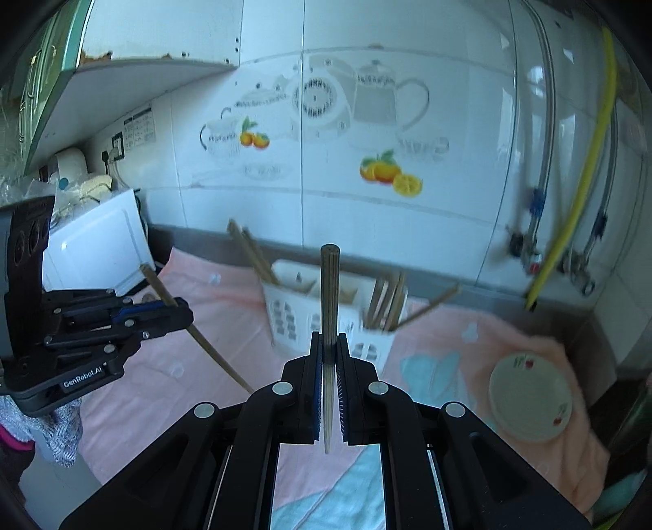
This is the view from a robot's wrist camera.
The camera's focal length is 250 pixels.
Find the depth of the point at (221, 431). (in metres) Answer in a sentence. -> From the viewpoint of this photo, the point at (221, 431) is 0.063 m away.
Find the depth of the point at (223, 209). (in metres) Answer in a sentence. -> From the viewpoint of this photo, the point at (223, 209) is 0.495 m away.
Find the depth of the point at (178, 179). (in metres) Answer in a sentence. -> From the viewpoint of this photo, the point at (178, 179) is 0.491 m away.
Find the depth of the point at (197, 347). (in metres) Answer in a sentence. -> From the viewpoint of this photo, the point at (197, 347) is 0.400 m away.
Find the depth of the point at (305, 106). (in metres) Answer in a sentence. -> From the viewpoint of this photo, the point at (305, 106) is 0.330 m away.
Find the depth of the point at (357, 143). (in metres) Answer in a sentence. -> From the viewpoint of this photo, the point at (357, 143) is 0.341 m away.
